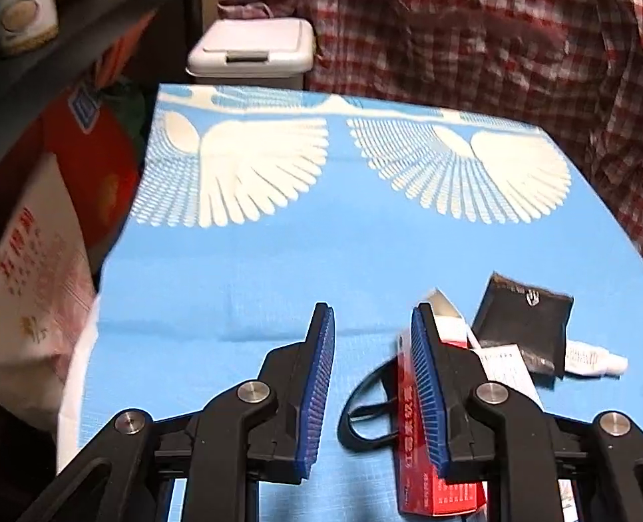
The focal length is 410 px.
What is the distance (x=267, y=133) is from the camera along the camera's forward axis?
403 mm

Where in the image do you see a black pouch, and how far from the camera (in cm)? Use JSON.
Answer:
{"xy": [524, 322], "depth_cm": 27.0}

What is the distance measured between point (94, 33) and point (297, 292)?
1.031 feet

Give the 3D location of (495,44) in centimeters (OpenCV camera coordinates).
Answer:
(29.8, -37.6, 59.5)

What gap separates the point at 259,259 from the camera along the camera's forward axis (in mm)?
308

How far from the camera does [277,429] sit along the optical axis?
7.6cm

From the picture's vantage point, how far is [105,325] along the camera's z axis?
249mm

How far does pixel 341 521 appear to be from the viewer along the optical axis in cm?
18.7

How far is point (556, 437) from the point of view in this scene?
0.07m

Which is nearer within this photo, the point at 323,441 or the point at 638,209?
the point at 323,441

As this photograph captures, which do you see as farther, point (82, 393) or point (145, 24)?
point (145, 24)

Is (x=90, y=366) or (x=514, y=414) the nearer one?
(x=514, y=414)

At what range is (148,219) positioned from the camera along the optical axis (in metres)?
0.33

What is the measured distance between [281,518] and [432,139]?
39.3 centimetres

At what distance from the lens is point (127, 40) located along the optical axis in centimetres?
44.1

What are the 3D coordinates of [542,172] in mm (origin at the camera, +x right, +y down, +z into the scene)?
(254, -98, 414)

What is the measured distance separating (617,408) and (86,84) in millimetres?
638

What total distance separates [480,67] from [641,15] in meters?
0.32

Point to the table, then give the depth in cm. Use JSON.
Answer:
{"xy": [255, 285], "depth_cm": 29.0}
